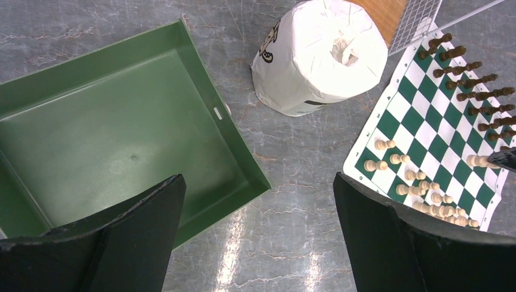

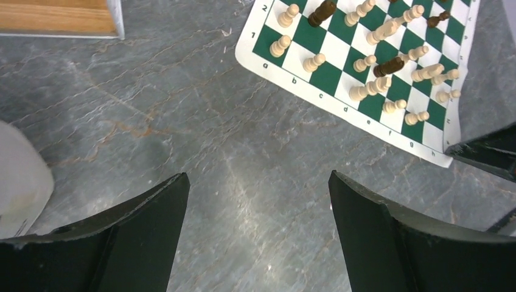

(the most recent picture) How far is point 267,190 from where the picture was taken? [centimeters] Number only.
27.7

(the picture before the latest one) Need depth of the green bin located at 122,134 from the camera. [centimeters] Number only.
27.0

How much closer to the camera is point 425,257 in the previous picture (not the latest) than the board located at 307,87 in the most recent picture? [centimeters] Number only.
23.7

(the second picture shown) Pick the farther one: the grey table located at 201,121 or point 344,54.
point 344,54

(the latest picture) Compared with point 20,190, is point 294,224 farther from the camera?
Yes.

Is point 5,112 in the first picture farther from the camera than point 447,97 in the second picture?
No.

